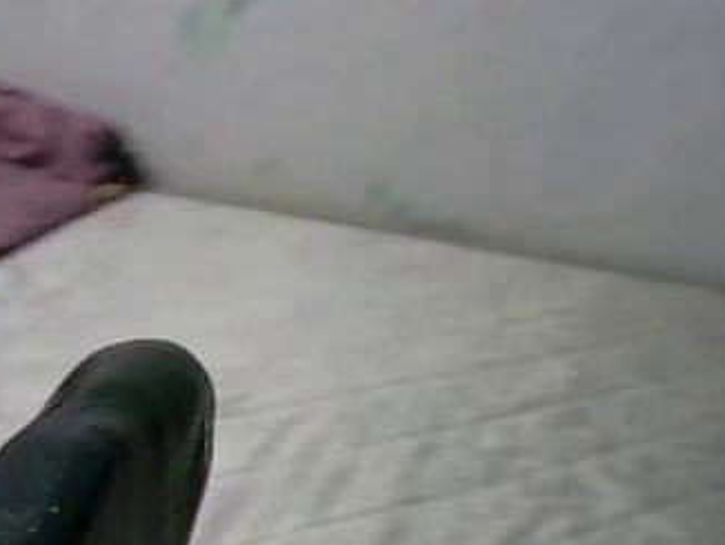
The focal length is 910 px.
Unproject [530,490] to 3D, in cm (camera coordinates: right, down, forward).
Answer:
(15.0, 19.5, 78.6)

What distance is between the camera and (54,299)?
1.09 meters

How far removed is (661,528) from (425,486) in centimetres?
20.8

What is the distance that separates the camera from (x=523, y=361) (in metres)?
1.01

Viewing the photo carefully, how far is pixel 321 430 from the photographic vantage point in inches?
33.77

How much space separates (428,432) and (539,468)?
0.11 metres

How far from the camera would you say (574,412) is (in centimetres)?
91.2

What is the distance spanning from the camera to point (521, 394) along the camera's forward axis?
3.083ft

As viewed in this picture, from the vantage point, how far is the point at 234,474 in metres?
0.78

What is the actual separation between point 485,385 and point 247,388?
0.25 meters

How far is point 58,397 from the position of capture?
0.09m

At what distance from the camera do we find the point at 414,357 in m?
1.00

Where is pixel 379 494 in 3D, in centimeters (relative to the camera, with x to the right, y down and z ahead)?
(1.5, 19.3, 77.0)

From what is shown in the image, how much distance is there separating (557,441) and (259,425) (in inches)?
11.30

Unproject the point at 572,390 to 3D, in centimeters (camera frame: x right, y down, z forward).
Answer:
(22.7, 12.8, 95.6)

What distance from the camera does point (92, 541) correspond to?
68mm
